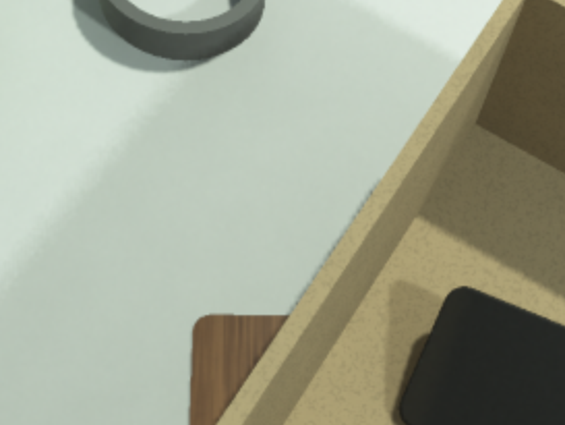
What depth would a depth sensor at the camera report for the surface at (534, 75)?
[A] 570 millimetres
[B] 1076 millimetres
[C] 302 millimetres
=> A
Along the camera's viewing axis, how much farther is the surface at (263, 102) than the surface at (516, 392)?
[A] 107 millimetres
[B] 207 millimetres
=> A
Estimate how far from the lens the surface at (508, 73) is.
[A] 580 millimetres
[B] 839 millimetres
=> A
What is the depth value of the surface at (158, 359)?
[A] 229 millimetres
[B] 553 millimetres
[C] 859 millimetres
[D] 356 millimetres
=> B
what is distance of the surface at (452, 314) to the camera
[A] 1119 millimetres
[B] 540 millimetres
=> B
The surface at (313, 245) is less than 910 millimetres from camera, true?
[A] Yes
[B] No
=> A
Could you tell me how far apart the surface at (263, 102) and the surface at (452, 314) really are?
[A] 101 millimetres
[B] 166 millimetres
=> B
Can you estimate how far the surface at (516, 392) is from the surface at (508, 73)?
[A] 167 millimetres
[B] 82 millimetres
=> A
